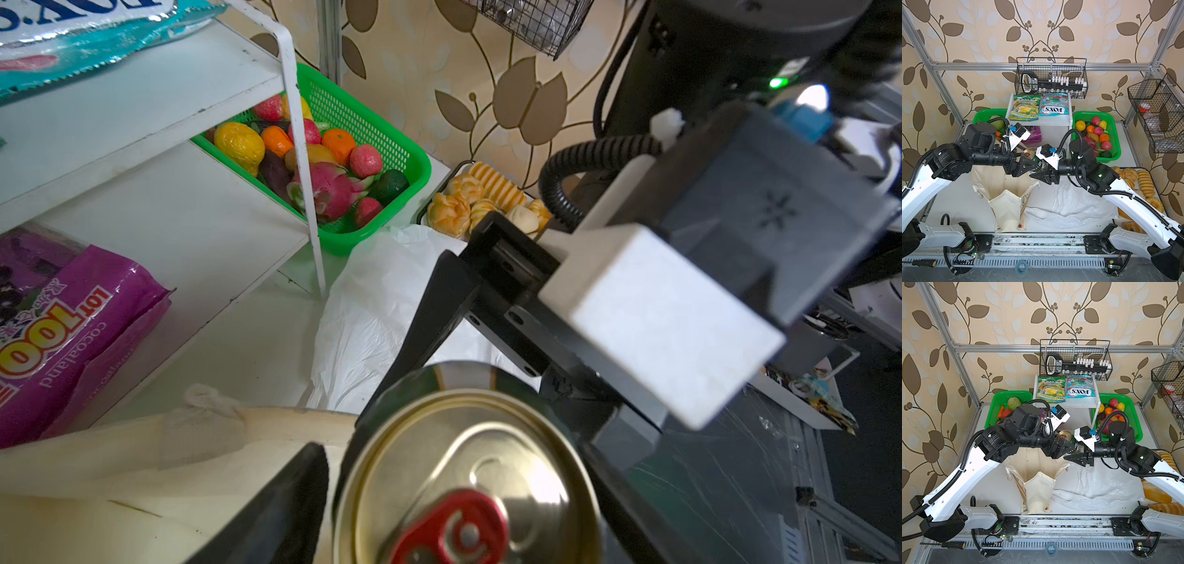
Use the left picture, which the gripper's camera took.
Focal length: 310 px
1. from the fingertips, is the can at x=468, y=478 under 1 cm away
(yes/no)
no
